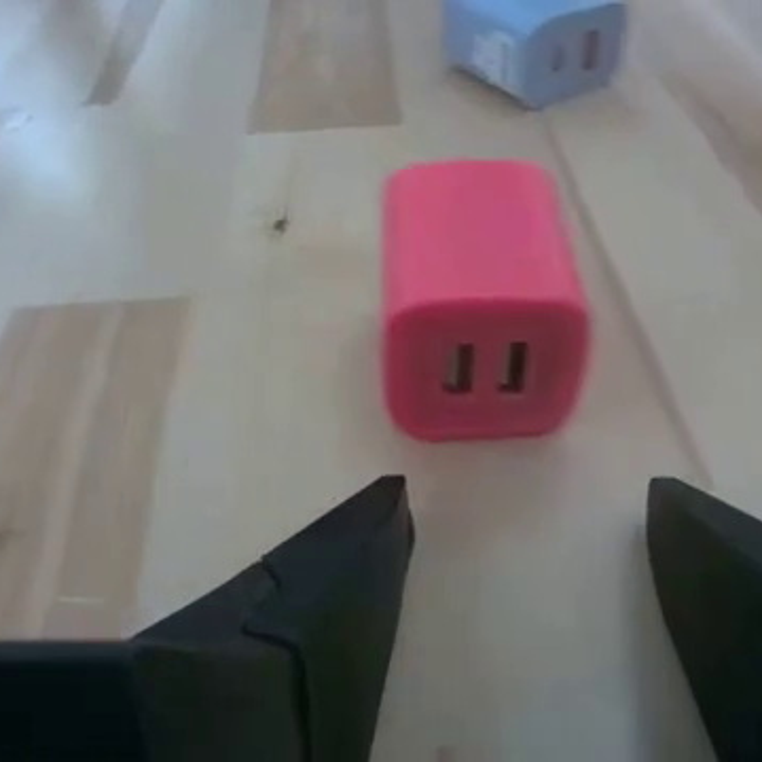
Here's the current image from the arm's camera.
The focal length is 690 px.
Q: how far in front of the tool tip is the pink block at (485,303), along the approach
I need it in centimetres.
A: Something like 0.8cm.
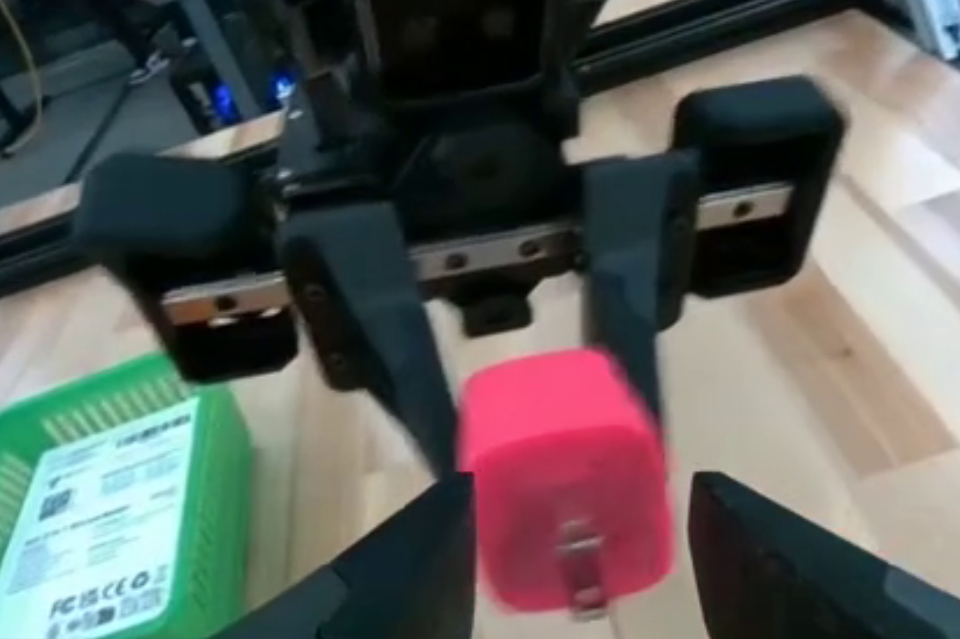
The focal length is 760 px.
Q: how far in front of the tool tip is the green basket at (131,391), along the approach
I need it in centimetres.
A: Something like 22.3cm.
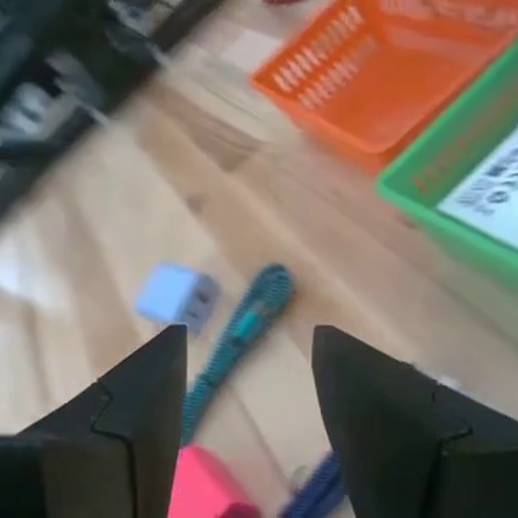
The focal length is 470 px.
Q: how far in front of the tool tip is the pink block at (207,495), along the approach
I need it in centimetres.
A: Something like 6.5cm.
